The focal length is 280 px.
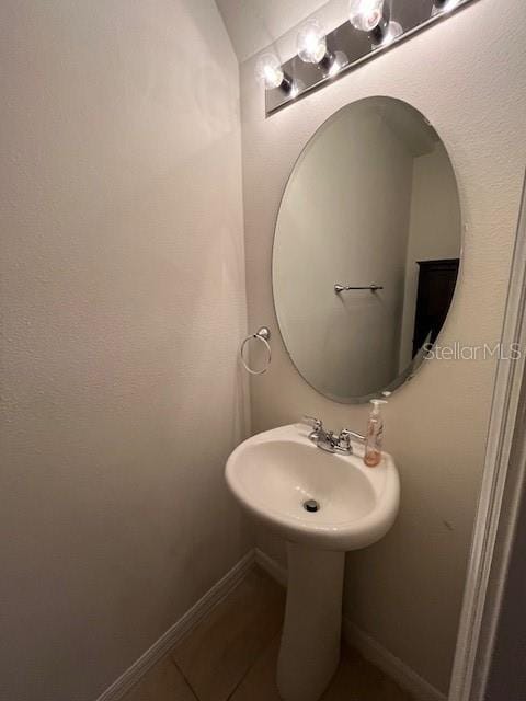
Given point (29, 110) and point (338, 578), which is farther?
point (338, 578)

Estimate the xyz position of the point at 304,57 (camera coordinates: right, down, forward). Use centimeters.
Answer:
(12, -85, 82)

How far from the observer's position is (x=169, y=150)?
2.81ft

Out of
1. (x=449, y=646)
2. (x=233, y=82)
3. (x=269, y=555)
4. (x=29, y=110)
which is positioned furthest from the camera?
(x=269, y=555)

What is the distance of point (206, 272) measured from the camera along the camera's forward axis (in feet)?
3.30

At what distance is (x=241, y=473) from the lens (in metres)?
0.87

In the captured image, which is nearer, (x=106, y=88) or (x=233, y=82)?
(x=106, y=88)

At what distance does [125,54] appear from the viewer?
29.4 inches

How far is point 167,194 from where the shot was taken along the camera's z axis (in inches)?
34.0

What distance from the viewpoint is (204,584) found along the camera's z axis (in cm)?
117

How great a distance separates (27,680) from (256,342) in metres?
1.16

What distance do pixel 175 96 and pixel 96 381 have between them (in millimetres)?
883

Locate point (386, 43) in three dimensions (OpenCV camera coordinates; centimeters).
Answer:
(32, -79, 73)

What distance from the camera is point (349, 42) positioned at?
77cm

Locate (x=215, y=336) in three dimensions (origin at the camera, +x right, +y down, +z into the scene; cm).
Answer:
(-18, -5, 107)

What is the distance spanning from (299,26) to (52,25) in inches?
26.6

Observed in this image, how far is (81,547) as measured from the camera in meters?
0.80

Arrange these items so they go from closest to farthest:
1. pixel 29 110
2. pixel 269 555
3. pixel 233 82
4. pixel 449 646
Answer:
pixel 29 110 → pixel 449 646 → pixel 233 82 → pixel 269 555

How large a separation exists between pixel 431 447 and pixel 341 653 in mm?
906

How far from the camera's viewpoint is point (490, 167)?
2.07ft

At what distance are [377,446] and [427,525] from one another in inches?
10.9

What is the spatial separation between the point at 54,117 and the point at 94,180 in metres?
0.13

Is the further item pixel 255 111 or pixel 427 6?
pixel 255 111
